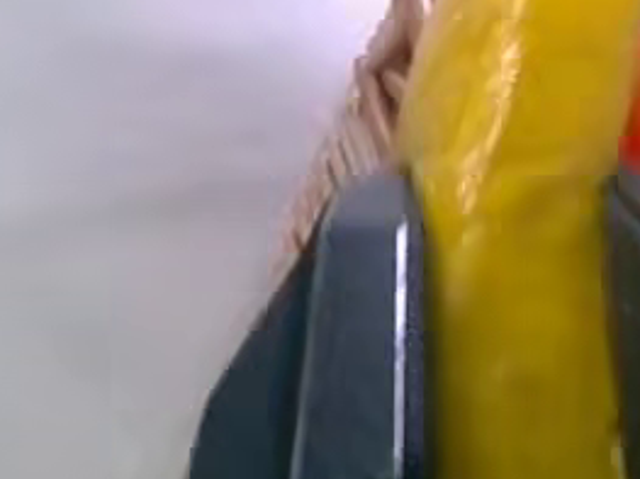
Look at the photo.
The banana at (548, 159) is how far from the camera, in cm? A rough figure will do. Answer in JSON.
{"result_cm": 9}
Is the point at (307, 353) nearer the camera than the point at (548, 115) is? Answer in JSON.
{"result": true}
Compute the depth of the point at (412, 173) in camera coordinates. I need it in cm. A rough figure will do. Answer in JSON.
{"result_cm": 10}
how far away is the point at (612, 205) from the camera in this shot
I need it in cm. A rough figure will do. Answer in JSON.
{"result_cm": 8}
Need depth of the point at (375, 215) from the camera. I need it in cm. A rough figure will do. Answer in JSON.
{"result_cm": 8}
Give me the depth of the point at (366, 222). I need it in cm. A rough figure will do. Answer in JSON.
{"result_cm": 8}
